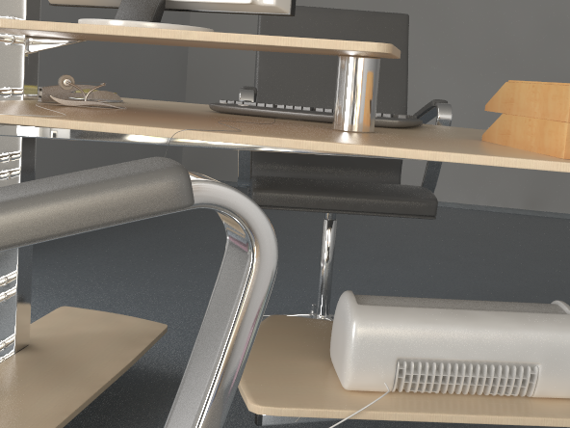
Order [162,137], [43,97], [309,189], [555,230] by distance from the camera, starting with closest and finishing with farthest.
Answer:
1. [162,137]
2. [43,97]
3. [309,189]
4. [555,230]

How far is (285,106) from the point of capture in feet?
6.25

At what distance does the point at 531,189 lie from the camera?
5.74 m

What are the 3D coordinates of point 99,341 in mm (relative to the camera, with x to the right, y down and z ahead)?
(-462, 317, 2135)

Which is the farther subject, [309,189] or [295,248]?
[295,248]

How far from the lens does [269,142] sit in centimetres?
134

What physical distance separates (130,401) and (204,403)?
1.77 meters

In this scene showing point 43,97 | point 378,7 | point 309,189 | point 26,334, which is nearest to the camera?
point 43,97

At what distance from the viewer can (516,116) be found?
58.3 inches

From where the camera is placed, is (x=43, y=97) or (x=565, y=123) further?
(x=43, y=97)

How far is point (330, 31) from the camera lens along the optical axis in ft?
8.85

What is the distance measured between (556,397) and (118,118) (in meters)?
0.93

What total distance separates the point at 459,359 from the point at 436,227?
3.51 meters

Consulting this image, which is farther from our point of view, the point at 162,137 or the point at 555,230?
the point at 555,230

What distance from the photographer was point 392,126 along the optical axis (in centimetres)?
179

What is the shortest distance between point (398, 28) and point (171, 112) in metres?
1.15

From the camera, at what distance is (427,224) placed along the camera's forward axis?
5.08 meters

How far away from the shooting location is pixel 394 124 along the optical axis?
1788 millimetres

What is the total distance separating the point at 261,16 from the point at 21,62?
0.98 metres

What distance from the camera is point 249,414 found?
2.10 metres

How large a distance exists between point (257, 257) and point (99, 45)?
13.9ft

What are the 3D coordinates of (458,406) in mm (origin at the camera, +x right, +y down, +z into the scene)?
(302, 334, 1503)

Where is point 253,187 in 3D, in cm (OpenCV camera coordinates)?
(-8, -7, 220)
